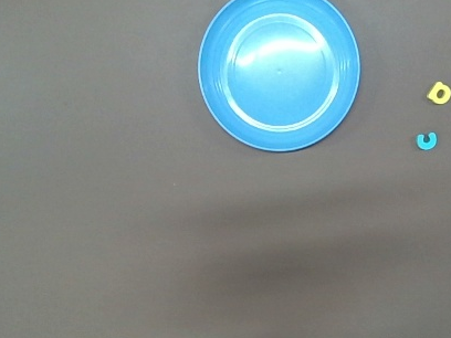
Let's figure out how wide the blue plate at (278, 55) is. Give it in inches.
roughly 7.7 inches
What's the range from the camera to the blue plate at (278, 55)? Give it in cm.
roughly 53.7 centimeters
